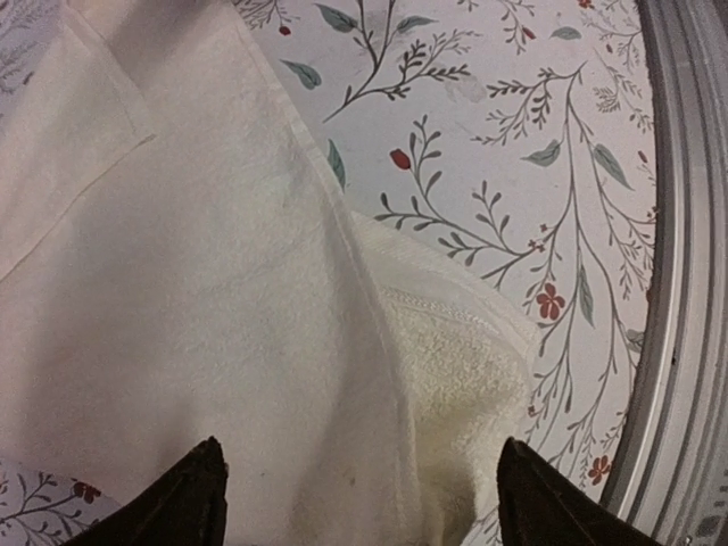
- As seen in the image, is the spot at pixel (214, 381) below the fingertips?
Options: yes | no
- no
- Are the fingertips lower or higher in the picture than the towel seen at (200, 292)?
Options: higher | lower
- lower
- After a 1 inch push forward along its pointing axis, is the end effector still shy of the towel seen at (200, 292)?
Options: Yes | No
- Yes
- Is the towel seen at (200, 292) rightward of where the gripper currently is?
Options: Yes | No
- No
